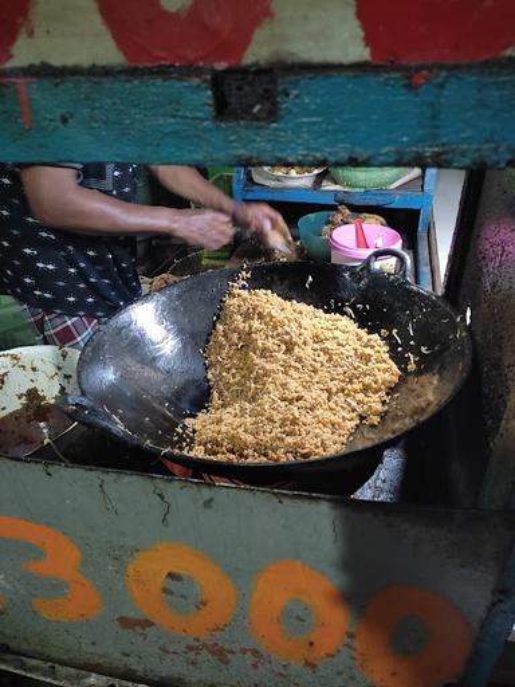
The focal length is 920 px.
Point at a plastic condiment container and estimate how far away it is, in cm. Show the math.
Position in the image: (361, 254)
Opposite edges: (329, 243), (401, 244)
Apparent span = sqrt((401 - 329)^2 + (244 - 243)^2) = 72 px
Actual span ≈ 16.6 cm
Distance from the camera = focal length * actual span / apparent span = 920 * 16.6 / 72 = 212.1 cm
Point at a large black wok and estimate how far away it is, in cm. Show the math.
Position in the image: (180, 328)
Opposite edges: (79, 376), (466, 340)
Apparent span = sqrt((466 - 79)^2 + (376 - 340)^2) = 389 px
Actual span ≈ 65.9 cm
Distance from the camera = focal length * actual span / apparent span = 920 * 65.9 / 389 = 155.9 cm
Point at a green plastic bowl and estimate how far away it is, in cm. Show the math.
Position in the image: (368, 176)
Opposite edges: (333, 177), (408, 171)
Apparent span = sqrt((408 - 333)^2 + (177 - 171)^2) = 75 px
Actual span ≈ 19.2 cm
Distance from the camera = focal length * actual span / apparent span = 920 * 19.2 / 75 = 235.5 cm
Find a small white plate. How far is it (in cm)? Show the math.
Position in the image: (294, 177)
Opposite edges: (263, 171), (325, 169)
Apparent span = sqrt((325 - 263)^2 + (171 - 169)^2) = 62 px
Actual span ≈ 16.3 cm
Distance from the camera = focal length * actual span / apparent span = 920 * 16.3 / 62 = 241.9 cm
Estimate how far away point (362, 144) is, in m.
1.131
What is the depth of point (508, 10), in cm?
107.4
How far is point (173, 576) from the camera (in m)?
1.424
